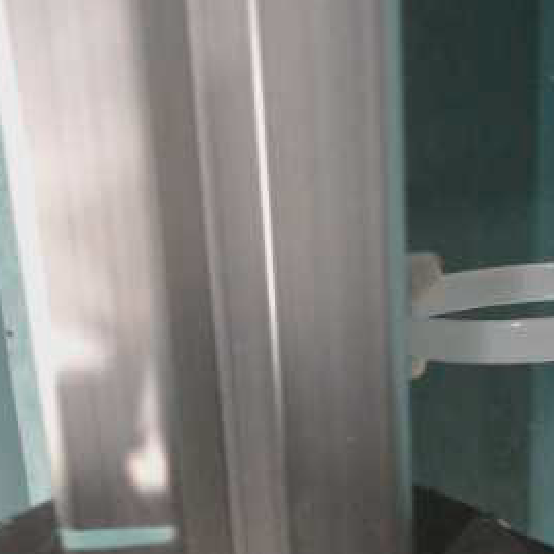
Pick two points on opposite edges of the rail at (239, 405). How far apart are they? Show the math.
True size ≈ 3.0 cm
Edges: (46, 411), (405, 401)
Apparent size = √((405 − 46)² + (411 − 401)²) = 359 px
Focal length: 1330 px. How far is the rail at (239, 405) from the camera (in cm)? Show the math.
Distance from the camera = focal length × true size ÷ apparent size = 1330 × 3.0 ÷ 359 = 11.1 cm
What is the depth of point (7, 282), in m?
0.167
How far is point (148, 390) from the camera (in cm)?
11.2
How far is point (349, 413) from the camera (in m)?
0.113
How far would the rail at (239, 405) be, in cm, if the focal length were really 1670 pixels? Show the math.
Distance from the camera = focal length × true size ÷ apparent size = 1670 × 3.0 ÷ 359 = 14.0 cm
